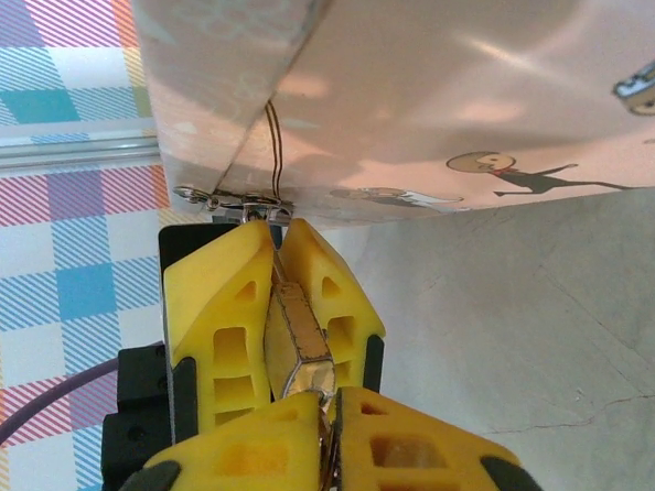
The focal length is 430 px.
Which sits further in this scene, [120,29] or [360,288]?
[120,29]

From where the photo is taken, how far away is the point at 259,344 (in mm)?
112

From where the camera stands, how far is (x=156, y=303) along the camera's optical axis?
0.749 metres

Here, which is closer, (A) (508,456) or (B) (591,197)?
(A) (508,456)

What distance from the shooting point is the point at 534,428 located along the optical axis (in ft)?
0.608

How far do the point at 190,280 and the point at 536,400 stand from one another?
0.152 meters

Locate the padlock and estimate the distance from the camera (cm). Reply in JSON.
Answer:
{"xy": [301, 339], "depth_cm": 9.6}

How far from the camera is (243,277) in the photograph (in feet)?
0.346

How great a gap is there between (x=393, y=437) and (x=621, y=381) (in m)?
0.114

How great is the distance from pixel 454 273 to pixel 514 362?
0.052 metres

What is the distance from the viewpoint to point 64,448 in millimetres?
655

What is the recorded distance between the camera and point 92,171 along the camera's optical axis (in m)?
0.773

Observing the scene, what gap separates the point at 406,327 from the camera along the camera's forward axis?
0.283 m

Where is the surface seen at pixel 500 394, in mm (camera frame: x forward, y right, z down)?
(203, 81, 70)

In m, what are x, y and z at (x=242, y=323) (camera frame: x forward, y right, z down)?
(0.108, -0.021, 0.020)

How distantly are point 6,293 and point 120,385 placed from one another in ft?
2.294

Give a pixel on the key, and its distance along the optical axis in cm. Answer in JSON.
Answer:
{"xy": [324, 401], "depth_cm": 8.7}

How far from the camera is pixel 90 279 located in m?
0.728
